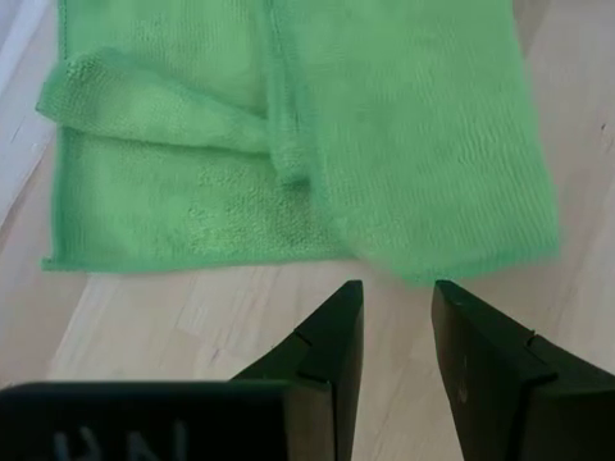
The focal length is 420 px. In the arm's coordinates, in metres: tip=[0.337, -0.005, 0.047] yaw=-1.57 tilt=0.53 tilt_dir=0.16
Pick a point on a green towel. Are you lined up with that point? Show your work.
Green towel: pixel (292, 129)
Where the gripper would land: (396, 306)
Error right in the image ≈ -0.039 m
Error up in the image ≈ 0.069 m
Image right, in the arm's axes = (cos(yaw), sin(yaw)) = (cos(-1.57), sin(-1.57)) = (0.001, -1.000)
Image up, in the arm's axes = (-sin(yaw), cos(yaw)) = (1.000, 0.001)
Move = error right × image right + error up × image up = -0.039 × (0.001, -1.000) + 0.069 × (1.000, 0.001) = (0.069, 0.039) m
New position = tip + move = (0.337, -0.005) + (0.069, 0.039) = (0.406, 0.034) m
Length of the move = √(0.069² + 0.039²) = 0.079 m
Lined up (within 0.02 m)? 0.079 ≥ 0.02, so no
